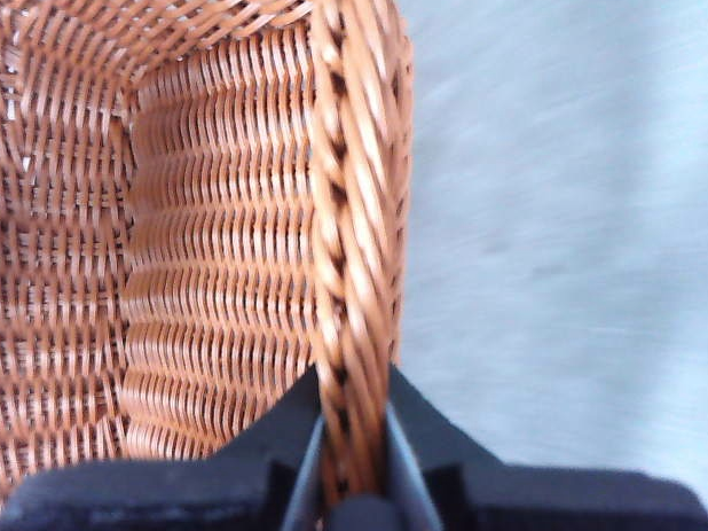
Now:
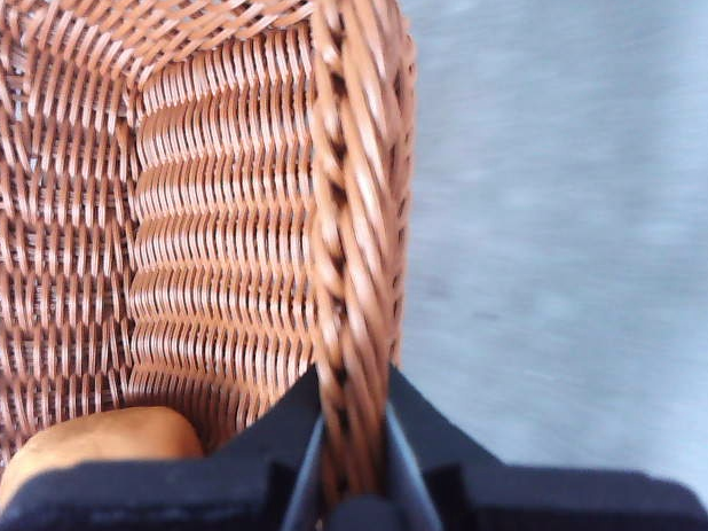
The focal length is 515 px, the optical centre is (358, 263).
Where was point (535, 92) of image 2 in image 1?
[598, 26]
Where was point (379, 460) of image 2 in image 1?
on the gripper
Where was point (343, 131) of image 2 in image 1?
moved
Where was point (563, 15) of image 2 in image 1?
out of view
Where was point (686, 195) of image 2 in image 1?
out of view
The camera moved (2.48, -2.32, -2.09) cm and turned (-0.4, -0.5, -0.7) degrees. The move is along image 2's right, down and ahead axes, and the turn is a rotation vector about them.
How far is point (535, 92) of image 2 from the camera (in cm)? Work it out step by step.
Match in image 1: (598, 26)
Lens distortion: small
Without the rotation = (598, 26) rotated by (0.4, 0.5, 0.7) degrees = (607, 24)
Disparity in x = 607 − 535 = 72 px
Pixels from centre = 607 − 358 = 249 px
Depth = (focal length × move right − pixels from centre × move ahead) ÷ disparity = (515 × 2.48 − 249 × (-2.09)) ÷ 72 = (1277.2 − (-520.41)) ÷ 72 = 1797.61 ÷ 72 = 25.0 cm
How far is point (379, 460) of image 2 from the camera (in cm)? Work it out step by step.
Match in image 1: it moves with the camera, so can't triangulate
Depth by eye ≈ 9.9 cm
